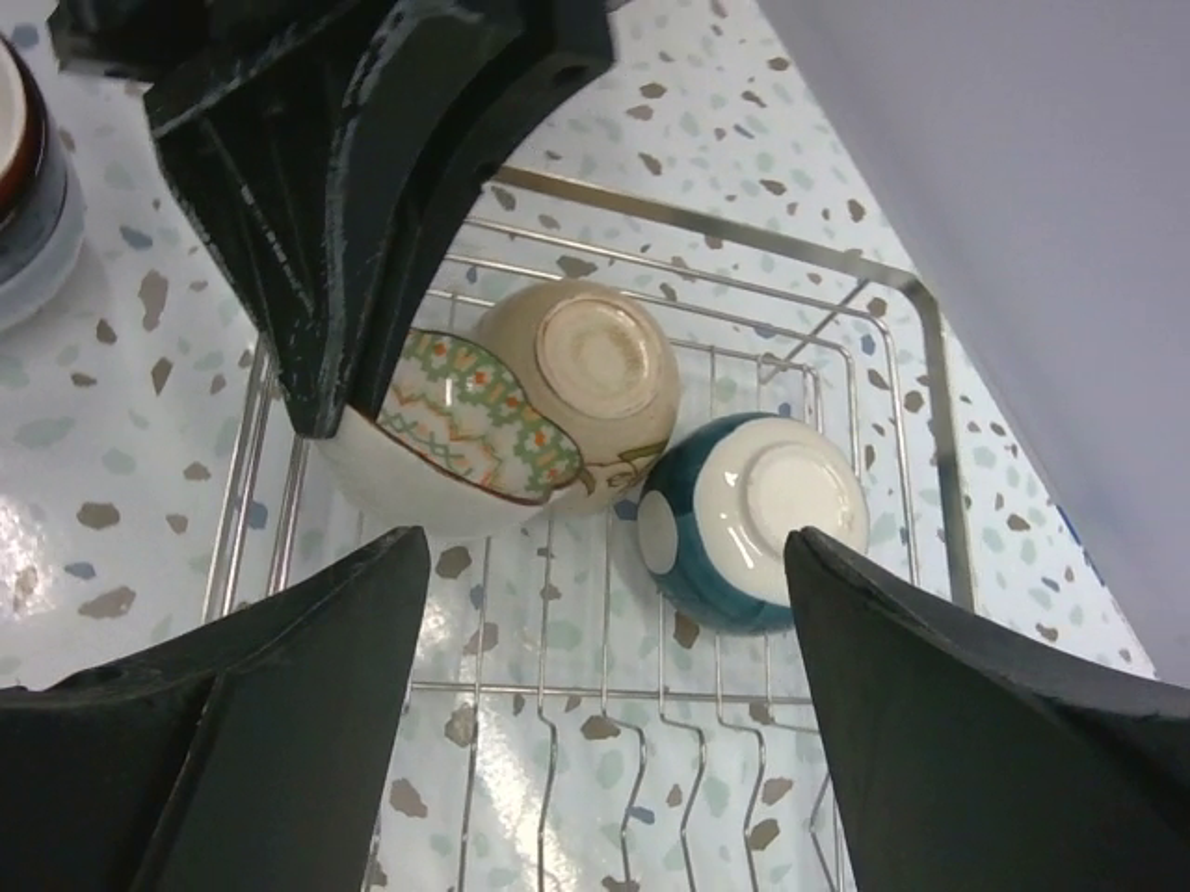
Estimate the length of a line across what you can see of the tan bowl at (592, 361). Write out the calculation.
Real size ≈ 9.7 cm
Edge pixels: (544, 285), (639, 477)
Apparent size = √((639 - 544)² + (477 - 285)²) = 214 px
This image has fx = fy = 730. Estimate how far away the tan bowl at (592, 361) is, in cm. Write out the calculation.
Distance from the camera = focal length × real size / apparent size = 730 × 9.7 / 214 = 33.1 cm
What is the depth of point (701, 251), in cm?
47.1
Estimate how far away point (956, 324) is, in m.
0.539
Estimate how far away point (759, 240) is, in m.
0.349
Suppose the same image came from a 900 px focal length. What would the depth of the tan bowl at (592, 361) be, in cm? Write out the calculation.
Distance from the camera = focal length × real size / apparent size = 900 × 9.7 / 214 = 40.8 cm
